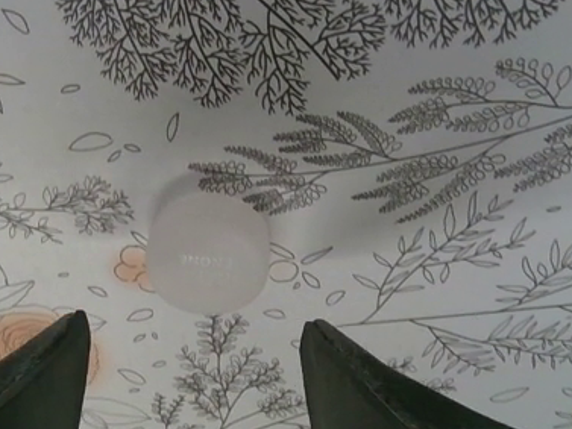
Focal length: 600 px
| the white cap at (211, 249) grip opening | 3.3 cm |
